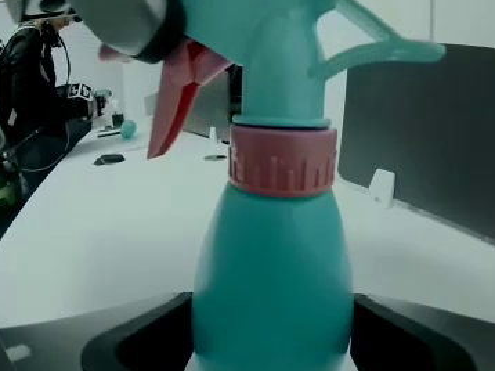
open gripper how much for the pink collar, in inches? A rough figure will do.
1
